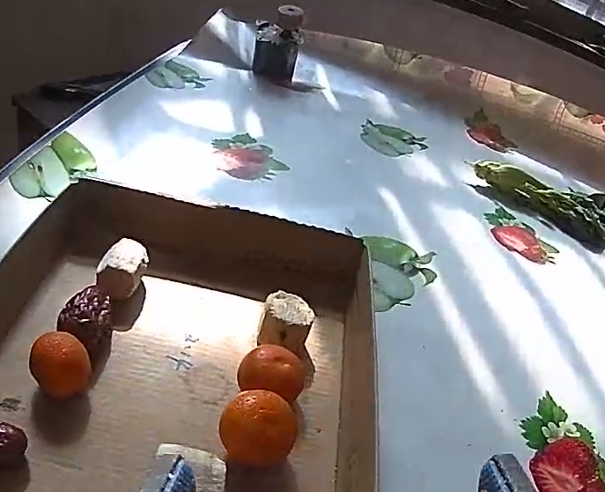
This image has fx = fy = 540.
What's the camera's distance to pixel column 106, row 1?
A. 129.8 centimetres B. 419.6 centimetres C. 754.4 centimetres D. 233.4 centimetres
A
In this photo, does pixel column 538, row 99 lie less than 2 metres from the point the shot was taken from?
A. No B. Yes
B
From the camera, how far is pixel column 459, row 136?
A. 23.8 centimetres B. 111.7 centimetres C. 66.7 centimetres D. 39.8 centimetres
C
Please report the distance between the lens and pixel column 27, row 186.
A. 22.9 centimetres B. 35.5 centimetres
B
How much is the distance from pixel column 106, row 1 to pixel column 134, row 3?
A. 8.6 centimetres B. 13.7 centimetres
A
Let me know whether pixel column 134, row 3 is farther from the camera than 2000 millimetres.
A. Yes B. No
B
